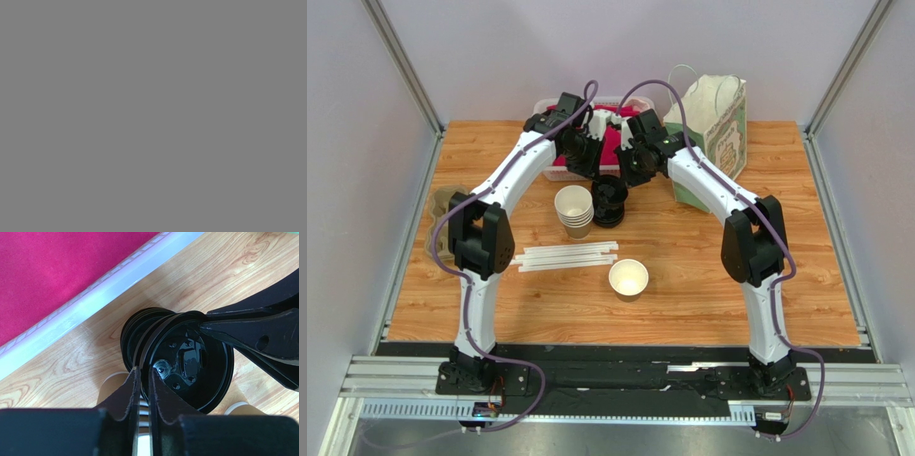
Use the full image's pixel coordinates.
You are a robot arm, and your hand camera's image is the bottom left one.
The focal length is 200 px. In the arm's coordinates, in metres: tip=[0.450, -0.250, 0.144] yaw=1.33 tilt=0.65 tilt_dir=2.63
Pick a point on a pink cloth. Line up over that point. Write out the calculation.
Pink cloth: at (14, 278)
Spot straight below the gripper: (132, 347)
Error right in the image ≈ -0.096 m
Error up in the image ≈ 0.066 m
Image right, in the arm's axes = (cos(yaw), sin(yaw)) = (cos(1.33), sin(1.33)) = (0.238, 0.971)
Image up, in the arm's axes = (-sin(yaw), cos(yaw)) = (-0.971, 0.238)
Move = error right · image right + error up · image up = -0.096 · (0.238, 0.971) + 0.066 · (-0.971, 0.238) = (-0.087, -0.078) m
New position = tip + move = (0.450, -0.250) + (-0.087, -0.078) = (0.363, -0.328) m
Length of the move = √((-0.087)² + (-0.078)²) = 0.117 m
Lined up before moving (within 0.02 m)? 0.117 ≥ 0.02, so no
